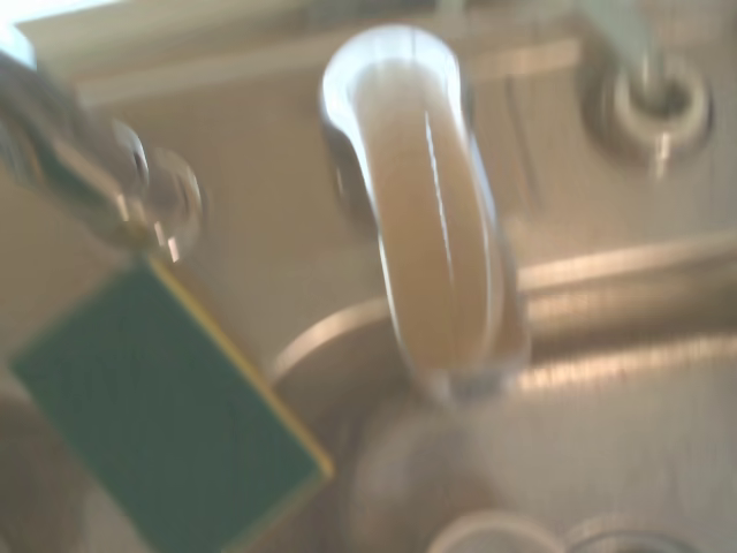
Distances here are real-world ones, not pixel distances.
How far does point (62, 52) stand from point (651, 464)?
1.570 ft

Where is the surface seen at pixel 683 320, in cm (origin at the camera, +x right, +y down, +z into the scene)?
(18.3, 2.4, 41.8)

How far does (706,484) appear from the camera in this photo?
0.444 metres

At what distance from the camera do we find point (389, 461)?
0.449 meters

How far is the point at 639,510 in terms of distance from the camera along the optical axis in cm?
44.4

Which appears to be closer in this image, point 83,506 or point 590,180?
point 590,180

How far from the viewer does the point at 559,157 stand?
0.955 feet

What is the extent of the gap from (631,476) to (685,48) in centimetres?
27.3

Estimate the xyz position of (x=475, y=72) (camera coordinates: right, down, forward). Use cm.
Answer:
(4.2, -9.1, 30.1)

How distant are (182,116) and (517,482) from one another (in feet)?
0.990

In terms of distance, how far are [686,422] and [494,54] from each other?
28.2 cm

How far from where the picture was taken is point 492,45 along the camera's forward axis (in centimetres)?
30.3

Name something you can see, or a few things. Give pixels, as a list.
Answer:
- green-and-yellow sponge (161, 425)

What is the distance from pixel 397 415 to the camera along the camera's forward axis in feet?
1.429

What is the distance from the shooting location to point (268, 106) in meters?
0.301

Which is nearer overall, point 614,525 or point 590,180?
point 590,180

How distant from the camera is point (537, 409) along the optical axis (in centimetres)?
45.2
